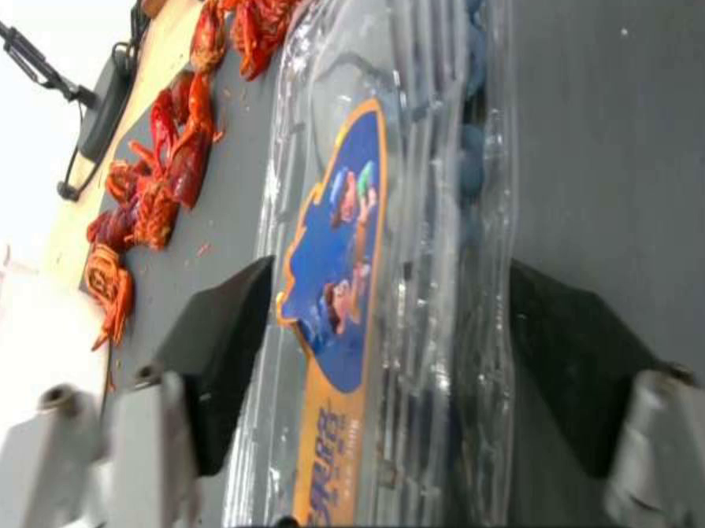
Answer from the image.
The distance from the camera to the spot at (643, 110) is 4 inches.
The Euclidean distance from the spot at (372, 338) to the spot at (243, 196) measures 6 inches.
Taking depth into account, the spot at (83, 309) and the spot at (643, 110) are 16 inches apart.
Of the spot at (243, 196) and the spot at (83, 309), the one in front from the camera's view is the spot at (243, 196).
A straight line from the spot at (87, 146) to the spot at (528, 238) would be 25 inches long.
